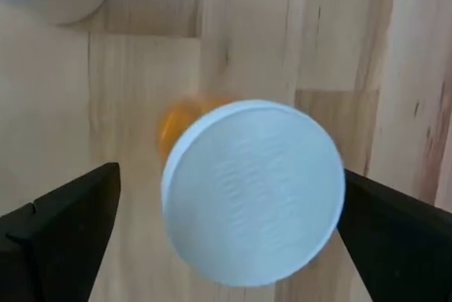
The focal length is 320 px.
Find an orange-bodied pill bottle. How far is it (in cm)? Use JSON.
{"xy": [252, 194], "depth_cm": 7.4}
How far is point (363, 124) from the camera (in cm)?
15.2
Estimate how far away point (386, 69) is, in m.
0.149
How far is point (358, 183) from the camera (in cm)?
9.1
